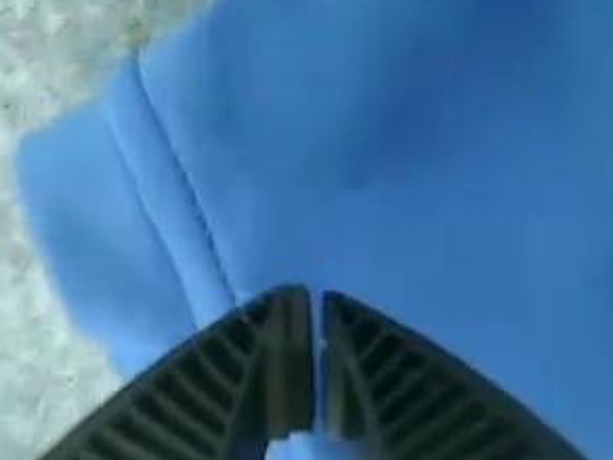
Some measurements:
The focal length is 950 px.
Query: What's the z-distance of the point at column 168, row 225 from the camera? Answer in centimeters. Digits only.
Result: 16.7
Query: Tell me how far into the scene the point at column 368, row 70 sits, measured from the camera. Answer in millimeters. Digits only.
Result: 157
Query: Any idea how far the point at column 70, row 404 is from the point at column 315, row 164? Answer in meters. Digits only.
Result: 0.073
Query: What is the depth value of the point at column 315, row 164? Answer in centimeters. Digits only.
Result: 16.2
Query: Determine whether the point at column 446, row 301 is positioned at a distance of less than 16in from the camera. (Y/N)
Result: Y.
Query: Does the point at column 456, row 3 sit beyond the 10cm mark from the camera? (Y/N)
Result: Y.
